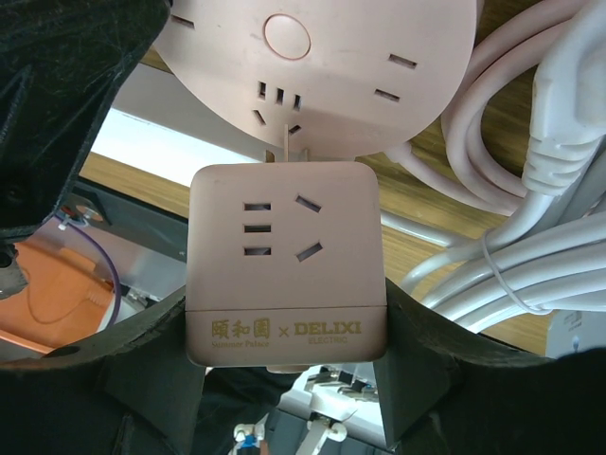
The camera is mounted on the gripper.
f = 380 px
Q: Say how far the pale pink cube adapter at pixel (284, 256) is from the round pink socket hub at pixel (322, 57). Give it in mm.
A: I'd say 60mm.
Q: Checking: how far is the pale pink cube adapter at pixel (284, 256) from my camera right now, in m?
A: About 0.109m.
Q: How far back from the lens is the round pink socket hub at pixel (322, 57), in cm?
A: Around 11.1cm.
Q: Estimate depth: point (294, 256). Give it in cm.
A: Its depth is about 10.9cm.
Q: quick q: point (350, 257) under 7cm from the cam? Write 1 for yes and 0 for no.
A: 0
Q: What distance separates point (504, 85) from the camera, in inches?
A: Roughly 5.2in from the viewpoint.
